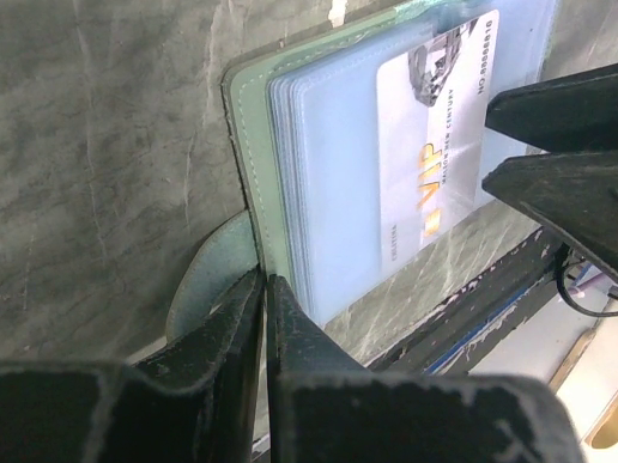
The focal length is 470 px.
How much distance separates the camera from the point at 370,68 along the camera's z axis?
129 mm

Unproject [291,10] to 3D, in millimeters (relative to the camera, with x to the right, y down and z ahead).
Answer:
(-4, -55, 115)

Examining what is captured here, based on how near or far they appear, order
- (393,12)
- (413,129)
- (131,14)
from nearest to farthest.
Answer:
(131,14) → (393,12) → (413,129)

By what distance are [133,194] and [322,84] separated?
55mm

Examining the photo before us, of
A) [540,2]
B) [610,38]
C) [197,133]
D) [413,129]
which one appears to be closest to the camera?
[197,133]

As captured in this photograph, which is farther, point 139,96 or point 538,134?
point 538,134

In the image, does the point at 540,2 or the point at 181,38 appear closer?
the point at 181,38

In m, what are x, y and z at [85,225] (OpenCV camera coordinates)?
(-0.051, -0.001, 0.104)

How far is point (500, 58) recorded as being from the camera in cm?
17.2

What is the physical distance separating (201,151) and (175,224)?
2.1 cm

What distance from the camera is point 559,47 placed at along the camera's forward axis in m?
0.227

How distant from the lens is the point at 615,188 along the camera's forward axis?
0.146 meters

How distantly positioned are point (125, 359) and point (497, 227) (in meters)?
0.227

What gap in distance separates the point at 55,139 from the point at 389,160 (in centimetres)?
10.0

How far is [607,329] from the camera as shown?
2.699ft

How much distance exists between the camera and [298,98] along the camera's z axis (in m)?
0.116

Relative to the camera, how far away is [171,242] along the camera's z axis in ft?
0.404

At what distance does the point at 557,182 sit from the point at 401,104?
5.5 cm

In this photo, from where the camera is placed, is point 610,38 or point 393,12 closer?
point 393,12

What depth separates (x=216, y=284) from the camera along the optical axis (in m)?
0.136

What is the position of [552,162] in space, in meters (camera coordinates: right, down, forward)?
(0.076, -0.022, 0.150)

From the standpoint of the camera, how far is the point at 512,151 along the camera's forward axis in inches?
8.51

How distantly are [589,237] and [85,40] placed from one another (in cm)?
16.2
